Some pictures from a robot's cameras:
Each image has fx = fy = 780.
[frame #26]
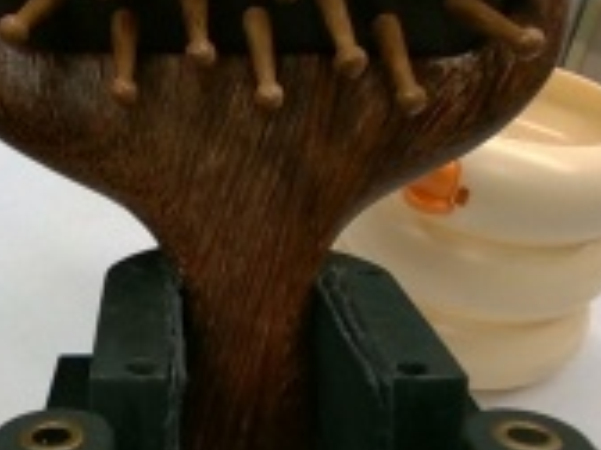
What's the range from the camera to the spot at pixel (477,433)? 71 millimeters
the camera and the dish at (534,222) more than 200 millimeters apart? yes
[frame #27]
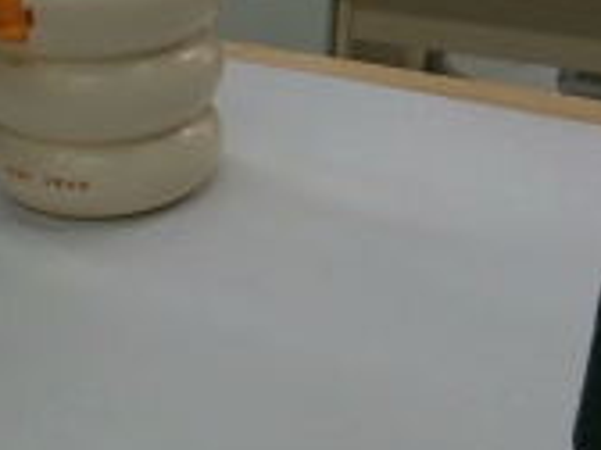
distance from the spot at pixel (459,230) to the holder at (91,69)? 153 millimeters
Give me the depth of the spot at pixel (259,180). 344 millimeters
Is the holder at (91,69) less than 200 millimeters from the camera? no
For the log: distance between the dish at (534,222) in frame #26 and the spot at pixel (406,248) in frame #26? 41 millimeters
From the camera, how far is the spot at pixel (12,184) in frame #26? 373 millimeters
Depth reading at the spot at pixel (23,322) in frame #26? 290 millimeters
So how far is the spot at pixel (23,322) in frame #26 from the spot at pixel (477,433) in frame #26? 251 millimeters
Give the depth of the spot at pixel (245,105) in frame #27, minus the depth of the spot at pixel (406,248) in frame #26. 151 millimeters
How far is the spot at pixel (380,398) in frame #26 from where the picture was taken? 73 millimeters
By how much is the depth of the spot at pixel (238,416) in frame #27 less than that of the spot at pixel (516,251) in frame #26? 51 millimeters
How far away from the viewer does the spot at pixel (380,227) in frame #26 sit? 278 millimeters
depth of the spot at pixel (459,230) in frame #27 314 millimeters
